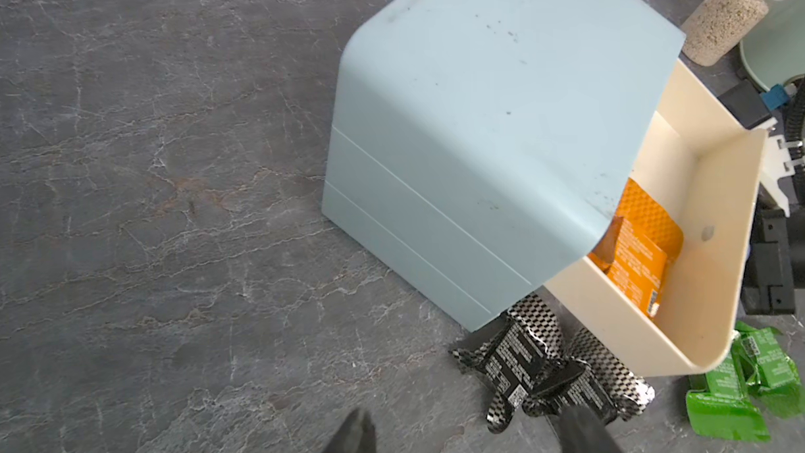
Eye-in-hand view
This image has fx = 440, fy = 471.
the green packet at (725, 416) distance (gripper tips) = 33.3 centimeters
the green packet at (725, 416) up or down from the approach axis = down
